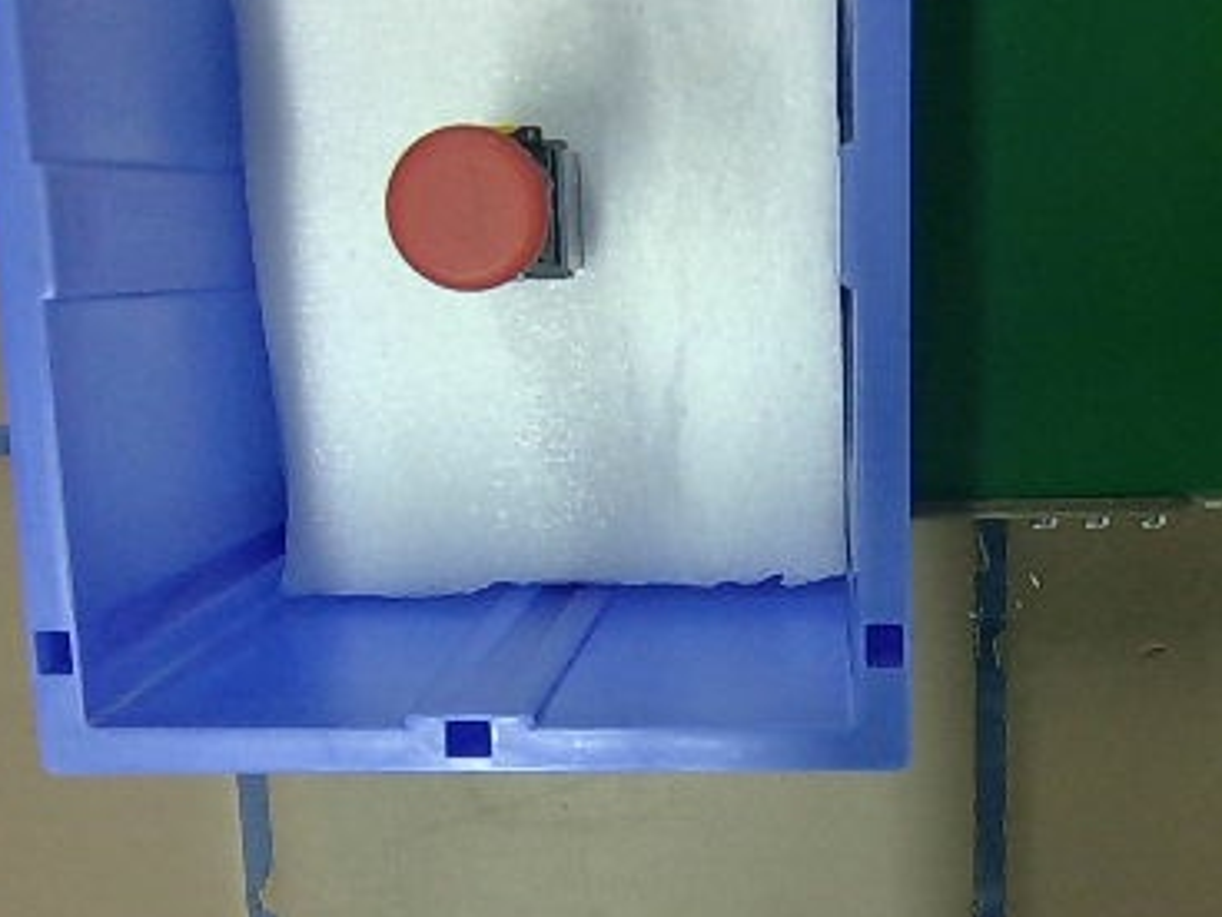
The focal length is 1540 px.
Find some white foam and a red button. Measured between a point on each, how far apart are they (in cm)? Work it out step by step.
White foam: pixel (625, 420), depth ≈ 44.4 cm
Red button: pixel (469, 204), depth ≈ 35.7 cm
Offset in the image plane ≈ 5.3 cm
Depth offset = 44.4 - 35.7 = 8.7 cm
Straight-line distance = sqrt(offset in the image plane^2 + depth offset^2) = sqrt(5.3^2 + 8.7^2) = 10.2 cm
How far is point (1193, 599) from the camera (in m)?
0.48
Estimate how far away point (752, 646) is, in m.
0.41
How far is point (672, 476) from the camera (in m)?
0.45
